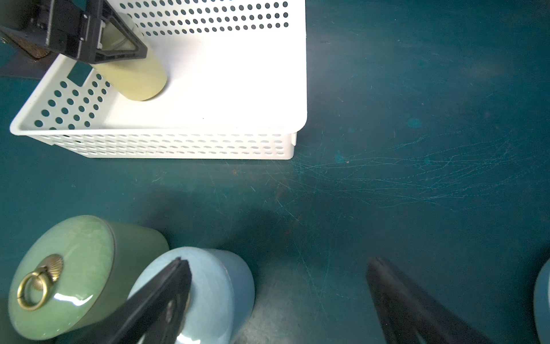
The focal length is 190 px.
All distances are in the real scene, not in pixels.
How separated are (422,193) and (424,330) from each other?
0.22 m

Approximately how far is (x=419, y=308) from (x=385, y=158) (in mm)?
228

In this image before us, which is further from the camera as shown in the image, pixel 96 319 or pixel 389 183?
pixel 389 183

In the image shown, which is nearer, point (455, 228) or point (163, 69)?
point (455, 228)

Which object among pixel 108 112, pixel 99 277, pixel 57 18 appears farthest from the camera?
pixel 108 112

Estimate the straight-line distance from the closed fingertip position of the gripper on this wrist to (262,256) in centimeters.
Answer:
14.2

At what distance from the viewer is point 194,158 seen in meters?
0.28

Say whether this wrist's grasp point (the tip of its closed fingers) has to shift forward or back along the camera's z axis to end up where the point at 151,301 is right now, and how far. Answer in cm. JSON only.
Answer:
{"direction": "back", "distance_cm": 2.2}

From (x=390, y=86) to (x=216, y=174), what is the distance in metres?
0.30

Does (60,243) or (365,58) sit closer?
(60,243)

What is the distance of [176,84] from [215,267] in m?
0.32

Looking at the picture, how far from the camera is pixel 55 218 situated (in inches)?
10.41

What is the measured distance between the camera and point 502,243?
215 mm

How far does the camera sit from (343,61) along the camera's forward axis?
13.26 inches

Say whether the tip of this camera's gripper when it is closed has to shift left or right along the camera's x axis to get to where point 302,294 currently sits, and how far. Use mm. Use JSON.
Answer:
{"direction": "right", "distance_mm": 30}

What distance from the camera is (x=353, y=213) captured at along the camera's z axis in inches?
9.39

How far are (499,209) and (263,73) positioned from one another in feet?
1.20

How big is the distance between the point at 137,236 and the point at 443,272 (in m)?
0.32

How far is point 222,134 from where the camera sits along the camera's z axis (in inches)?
8.32

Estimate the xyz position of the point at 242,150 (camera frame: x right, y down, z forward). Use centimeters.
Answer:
(-4.0, -1.7, 24.4)

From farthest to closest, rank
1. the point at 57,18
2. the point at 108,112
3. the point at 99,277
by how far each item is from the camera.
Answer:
the point at 108,112 → the point at 57,18 → the point at 99,277

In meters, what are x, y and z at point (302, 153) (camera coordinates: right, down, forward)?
(0.039, -0.015, 0.274)

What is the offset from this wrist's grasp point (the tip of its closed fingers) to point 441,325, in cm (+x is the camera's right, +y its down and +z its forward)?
(5.1, -0.5, -3.6)

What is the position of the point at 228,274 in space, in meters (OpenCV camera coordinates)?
(-0.036, 0.079, 0.148)

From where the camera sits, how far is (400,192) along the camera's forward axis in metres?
0.24

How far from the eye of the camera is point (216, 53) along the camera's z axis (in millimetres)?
367

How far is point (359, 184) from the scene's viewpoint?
0.827 ft
